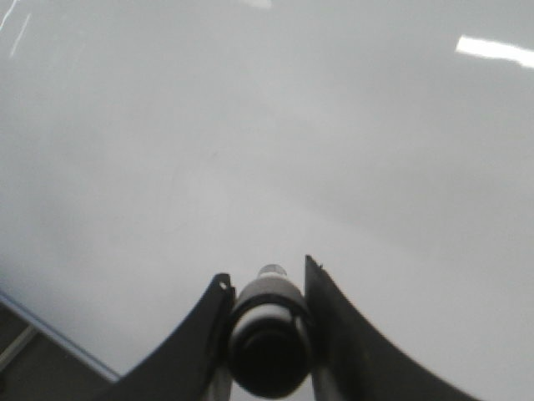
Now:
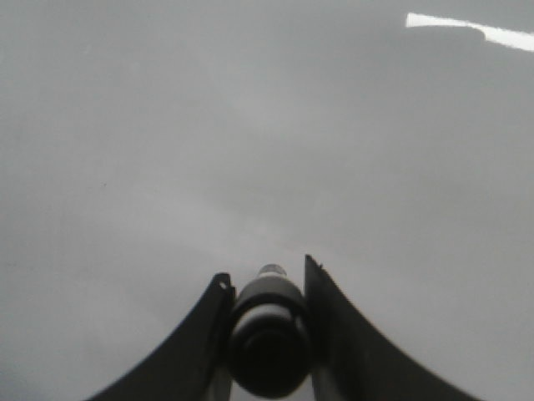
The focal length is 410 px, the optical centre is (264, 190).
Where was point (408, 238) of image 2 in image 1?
[489, 207]
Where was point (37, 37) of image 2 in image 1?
[187, 19]
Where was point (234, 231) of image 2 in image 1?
[333, 191]
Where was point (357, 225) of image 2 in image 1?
[444, 193]
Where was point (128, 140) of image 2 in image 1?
[252, 108]
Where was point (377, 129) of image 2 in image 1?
[473, 112]
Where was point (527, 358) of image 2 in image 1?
out of view
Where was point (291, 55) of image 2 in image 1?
[404, 46]
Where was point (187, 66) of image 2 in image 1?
[312, 50]
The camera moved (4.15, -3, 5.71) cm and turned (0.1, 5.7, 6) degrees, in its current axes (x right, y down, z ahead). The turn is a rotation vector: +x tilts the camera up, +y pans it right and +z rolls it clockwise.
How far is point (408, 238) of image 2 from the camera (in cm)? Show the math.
Match in image 1: (489, 207)
Lens distortion: small
With the camera's turn undone = (489, 207) rotated by (-0.1, -5.7, -6) degrees = (439, 186)
Disparity in y = 186 - 238 = -52 px
Pixels from centre = 186 - 190 = -4 px
Depth = (focal length × move down - pixels from centre × move ahead) / disparity = (410 × (-3) - (-4) × 5.71) / (-52) = (-1230 - (-22.84)) / (-52) = -1207.16 / (-52) = 23.2 cm
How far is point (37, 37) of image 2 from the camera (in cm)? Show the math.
Match in image 1: (187, 19)
Lens distortion: small
With the camera's turn undone = (187, 19) rotated by (-0.1, -5.7, -6) degrees = (126, 27)
Disparity in x = 126 - 37 = 89 px
Pixels from centre = 126 - 264 = -138 px
Depth = (focal length × move right - pixels from centre × move ahead) / disparity = (410 × 4.15 - (-138) × 5.71) / 89 = (1701.5 - (-787.98)) / 89 = 2489.48 / 89 = 28.0 cm
